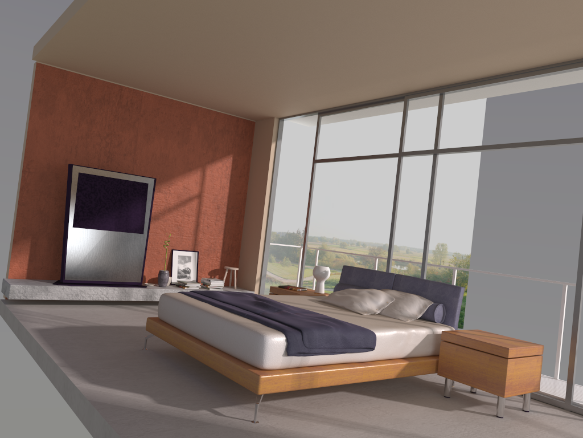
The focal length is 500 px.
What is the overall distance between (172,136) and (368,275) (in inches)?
155

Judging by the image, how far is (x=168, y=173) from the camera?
310 inches

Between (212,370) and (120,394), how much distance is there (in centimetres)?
100

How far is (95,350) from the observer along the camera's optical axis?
15.2ft

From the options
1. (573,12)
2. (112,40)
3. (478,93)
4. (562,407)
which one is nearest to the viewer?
(573,12)

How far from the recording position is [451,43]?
4.62 m

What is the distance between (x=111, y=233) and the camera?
6.94m

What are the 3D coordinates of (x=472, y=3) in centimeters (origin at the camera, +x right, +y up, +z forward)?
(138, 164, 386)

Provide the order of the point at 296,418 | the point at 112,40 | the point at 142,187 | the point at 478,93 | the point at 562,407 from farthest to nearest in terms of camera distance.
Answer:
the point at 142,187
the point at 478,93
the point at 112,40
the point at 562,407
the point at 296,418

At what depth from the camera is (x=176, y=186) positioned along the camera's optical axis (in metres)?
7.97

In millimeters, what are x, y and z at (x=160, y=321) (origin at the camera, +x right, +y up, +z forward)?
(-1221, -961, 4720)

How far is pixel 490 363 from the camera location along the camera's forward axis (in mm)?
4050

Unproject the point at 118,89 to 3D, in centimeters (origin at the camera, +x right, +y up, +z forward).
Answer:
(-252, 189, 736)

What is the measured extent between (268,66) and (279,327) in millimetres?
3383

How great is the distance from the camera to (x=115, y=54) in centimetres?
605

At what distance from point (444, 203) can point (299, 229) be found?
731cm

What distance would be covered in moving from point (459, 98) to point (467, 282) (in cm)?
2023

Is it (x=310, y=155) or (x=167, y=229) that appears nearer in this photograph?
(x=167, y=229)

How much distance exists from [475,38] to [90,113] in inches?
205

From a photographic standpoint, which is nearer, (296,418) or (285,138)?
(296,418)

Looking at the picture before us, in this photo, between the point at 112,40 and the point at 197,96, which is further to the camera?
the point at 197,96

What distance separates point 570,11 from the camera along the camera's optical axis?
3.81 metres

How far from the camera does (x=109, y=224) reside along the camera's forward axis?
6.92 m
